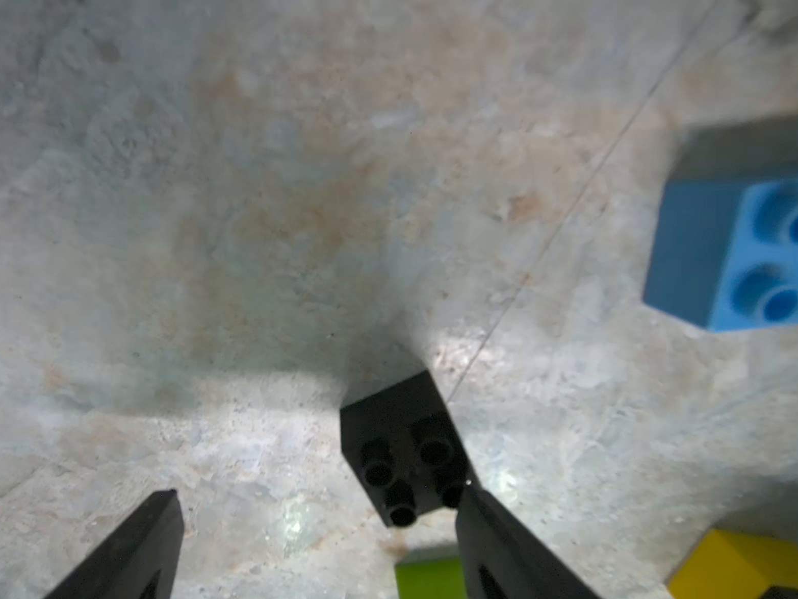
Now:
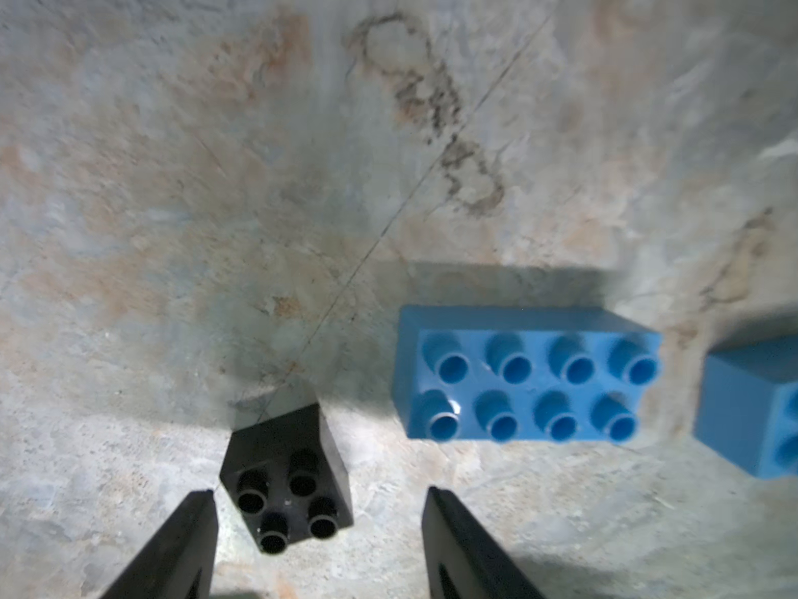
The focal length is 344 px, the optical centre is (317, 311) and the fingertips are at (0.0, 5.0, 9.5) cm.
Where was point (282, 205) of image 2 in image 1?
[527, 81]
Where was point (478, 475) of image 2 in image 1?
[743, 385]
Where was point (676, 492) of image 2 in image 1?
out of view
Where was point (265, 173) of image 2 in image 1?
[508, 44]
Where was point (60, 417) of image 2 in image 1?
[270, 370]
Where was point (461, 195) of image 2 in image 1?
[760, 20]
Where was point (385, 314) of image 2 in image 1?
[643, 197]
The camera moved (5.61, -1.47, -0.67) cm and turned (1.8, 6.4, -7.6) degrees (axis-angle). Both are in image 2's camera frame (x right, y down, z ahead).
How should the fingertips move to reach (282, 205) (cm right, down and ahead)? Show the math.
Same point in image 1: (527, 81)
Lens distortion: small
Corrected for the turn = (527, 81) rotated by (-1.8, -6.4, 7.6) degrees = (499, 135)
Shift in x = 499 − 282 = 217 px
Pixels from centre = 499 − 317 = 182 px
Depth = (focal length × move right − pixels from centre × move ahead) ÷ shift = (344 × 5.61 − 182 × (-0.67)) ÷ 217 = (1929.84 − (-121.94)) ÷ 217 = 2051.78 ÷ 217 = 9.5 cm
Right of the camera ≈ -1.0 cm
Down from the camera ≈ -2.7 cm
Offset = (right, down, depth) − fingertips = (-1.0, -2.7, 9.5) − (0.0, 5.0, 9.5) = (-1.0, -7.7, 0.0) cm
Would closing now pinch that exact spot? no
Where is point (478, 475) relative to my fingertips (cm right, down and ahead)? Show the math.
Same point in image 1: (743, 385)
Lens distortion: small
Corrected for the turn = (743, 385) rotated by (-1.8, -6.4, 7.6) degrees = (648, 435)
Shift in x = 648 − 478 = 170 px
Pixels from centre = 648 − 317 = 331 px
Depth = (focal length × move right − pixels from centre × move ahead) ÷ shift = (344 × 5.61 − 331 × (-0.67)) ÷ 170 = (1929.84 − (-221.77)) ÷ 170 = 2151.61 ÷ 170 = 12.7 cm
Right of the camera ≈ 5.9 cm
Down from the camera ≈ 5.7 cm
Offset = (right, down, depth) − fingertips = (5.9, 5.7, 12.7) − (0.0, 5.0, 9.5) = (5.9, 0.7, 3.2) cm
Would closing now pinch that exact spot? no
